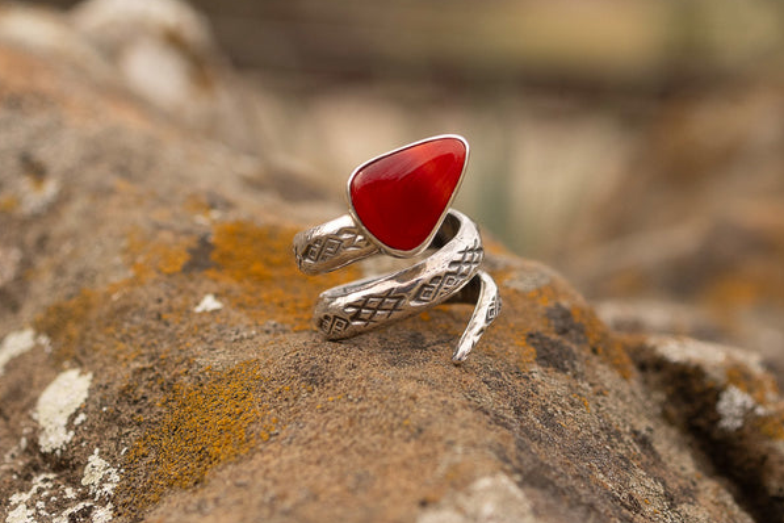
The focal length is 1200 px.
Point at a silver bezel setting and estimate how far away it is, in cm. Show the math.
Pixel: (444, 209)
Opposite edges: (370, 241), (458, 133)
Size in the image = √((458 − 370)² + (241 − 133)²) = 139 px
Real size ≈ 1.5 cm
Distance = focal length × real size ÷ size in the image = 1200 × 1.5 ÷ 139 = 12.9 cm
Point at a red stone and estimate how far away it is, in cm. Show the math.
Pixel: (407, 191)
Opposite edges: (367, 231), (462, 138)
Size in the image = √((462 − 367)² + (231 − 138)²) = 133 px
Real size ≈ 1.5 cm
Distance = focal length × real size ÷ size in the image = 1200 × 1.5 ÷ 133 = 13.5 cm
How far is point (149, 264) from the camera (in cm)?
13.9
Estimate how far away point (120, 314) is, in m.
0.133
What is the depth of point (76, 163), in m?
0.158
